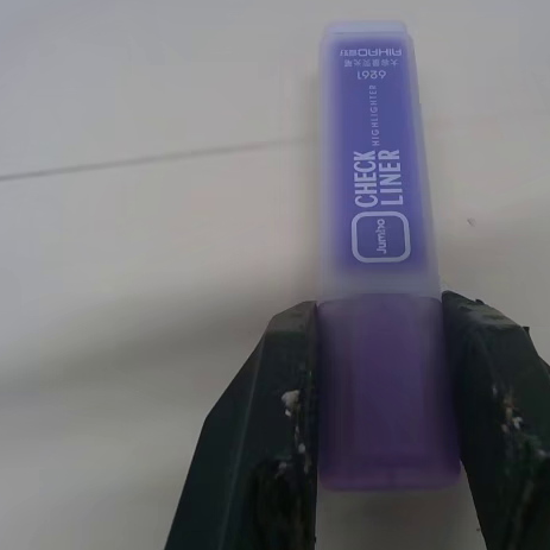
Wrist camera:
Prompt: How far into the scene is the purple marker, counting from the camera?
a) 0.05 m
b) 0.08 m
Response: b

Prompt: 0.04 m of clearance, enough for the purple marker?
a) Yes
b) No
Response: a

